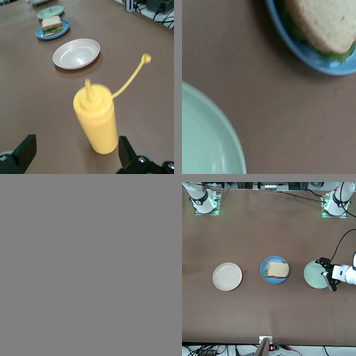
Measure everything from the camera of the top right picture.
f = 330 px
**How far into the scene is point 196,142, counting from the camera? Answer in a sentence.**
It's roughly 290 mm from the lens.

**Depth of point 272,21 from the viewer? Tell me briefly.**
Depth: 353 mm.

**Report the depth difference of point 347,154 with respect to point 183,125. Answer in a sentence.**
Point 347,154 is 137 mm farther back.

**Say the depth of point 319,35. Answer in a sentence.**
Its depth is about 312 mm.

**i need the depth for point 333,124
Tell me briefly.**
Depth: 405 mm.

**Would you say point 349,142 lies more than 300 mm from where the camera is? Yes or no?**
Yes.

